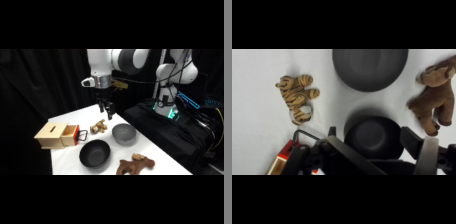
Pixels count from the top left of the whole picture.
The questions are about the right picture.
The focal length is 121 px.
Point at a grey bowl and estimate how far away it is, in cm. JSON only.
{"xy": [370, 67], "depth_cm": 34.1}
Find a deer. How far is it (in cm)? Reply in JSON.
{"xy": [437, 95], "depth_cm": 31.6}
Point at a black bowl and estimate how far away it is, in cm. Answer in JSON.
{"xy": [373, 137], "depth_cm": 39.5}
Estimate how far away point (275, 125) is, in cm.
39.6
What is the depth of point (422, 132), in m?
0.399
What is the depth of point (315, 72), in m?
0.348
